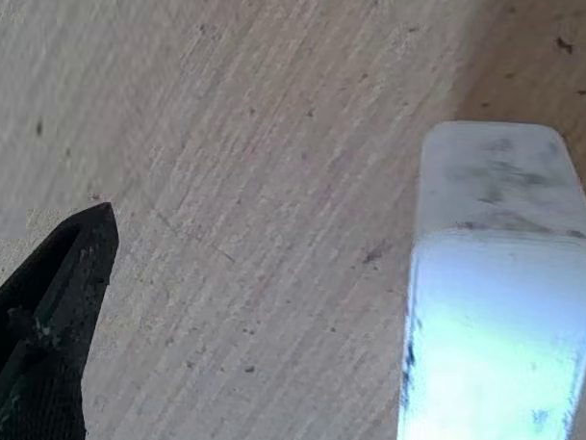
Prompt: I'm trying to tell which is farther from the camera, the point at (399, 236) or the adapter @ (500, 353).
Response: point at (399, 236)

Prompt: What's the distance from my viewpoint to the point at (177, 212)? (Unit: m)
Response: 0.151

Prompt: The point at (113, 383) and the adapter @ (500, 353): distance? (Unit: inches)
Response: 4.4

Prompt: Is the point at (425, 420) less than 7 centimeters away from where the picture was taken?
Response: No.

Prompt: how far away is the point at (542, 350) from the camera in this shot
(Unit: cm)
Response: 9.3

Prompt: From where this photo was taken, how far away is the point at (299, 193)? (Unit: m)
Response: 0.143

